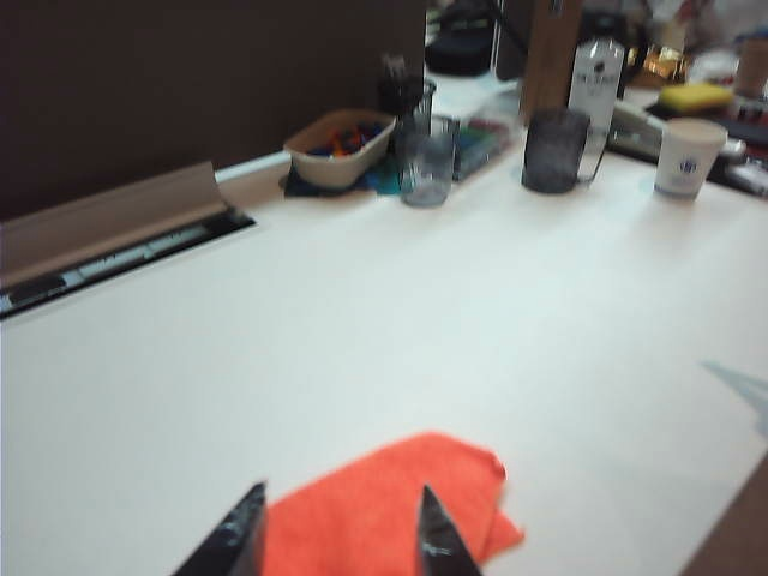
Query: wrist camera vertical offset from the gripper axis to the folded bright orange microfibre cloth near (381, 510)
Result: down 21.5 cm
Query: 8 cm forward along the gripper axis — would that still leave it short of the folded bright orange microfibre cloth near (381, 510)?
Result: yes
